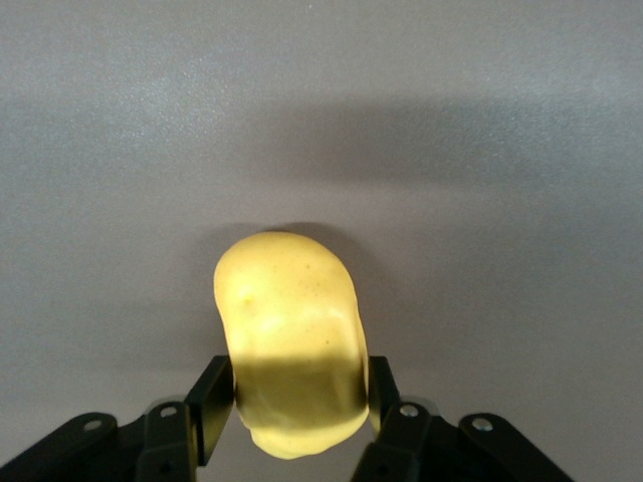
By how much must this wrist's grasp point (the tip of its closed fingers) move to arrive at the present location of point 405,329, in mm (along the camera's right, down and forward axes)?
(47, -24, 12)

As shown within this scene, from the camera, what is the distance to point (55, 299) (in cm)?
16.9

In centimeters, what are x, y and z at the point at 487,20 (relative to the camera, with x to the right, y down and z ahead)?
(6.0, -8.2, 14.1)

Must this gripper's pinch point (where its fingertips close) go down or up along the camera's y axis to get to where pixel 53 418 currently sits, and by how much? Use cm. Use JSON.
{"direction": "down", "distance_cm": 2.2}

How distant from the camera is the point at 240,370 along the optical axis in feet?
0.473

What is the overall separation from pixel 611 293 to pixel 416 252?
9.1cm

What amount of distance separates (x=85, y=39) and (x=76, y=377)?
14.5cm

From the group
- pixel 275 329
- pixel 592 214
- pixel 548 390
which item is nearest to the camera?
pixel 275 329

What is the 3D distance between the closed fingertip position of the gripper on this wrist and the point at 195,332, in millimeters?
54

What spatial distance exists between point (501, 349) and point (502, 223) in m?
0.061

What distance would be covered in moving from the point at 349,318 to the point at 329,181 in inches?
2.16

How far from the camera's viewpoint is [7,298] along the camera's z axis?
0.554 feet

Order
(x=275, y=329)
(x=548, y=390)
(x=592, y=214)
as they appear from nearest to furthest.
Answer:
(x=275, y=329), (x=592, y=214), (x=548, y=390)

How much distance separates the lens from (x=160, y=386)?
0.182 metres

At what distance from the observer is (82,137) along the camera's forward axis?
15.0cm

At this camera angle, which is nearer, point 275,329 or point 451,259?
point 275,329

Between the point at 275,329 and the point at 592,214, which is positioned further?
the point at 592,214

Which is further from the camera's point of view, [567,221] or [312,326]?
[567,221]

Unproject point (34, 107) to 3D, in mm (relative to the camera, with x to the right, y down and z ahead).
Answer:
(-110, -52, 147)

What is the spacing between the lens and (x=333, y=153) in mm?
154

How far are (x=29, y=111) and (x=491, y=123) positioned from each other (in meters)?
0.178

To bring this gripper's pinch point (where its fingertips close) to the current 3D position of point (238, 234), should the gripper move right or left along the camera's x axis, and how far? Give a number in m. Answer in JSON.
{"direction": "left", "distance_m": 0.026}

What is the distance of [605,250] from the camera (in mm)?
166

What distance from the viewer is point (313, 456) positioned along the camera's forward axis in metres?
0.195

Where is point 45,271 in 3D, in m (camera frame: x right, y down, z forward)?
(-0.120, 0.011, 0.166)

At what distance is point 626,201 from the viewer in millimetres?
160

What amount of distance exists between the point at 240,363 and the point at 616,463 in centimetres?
20.2
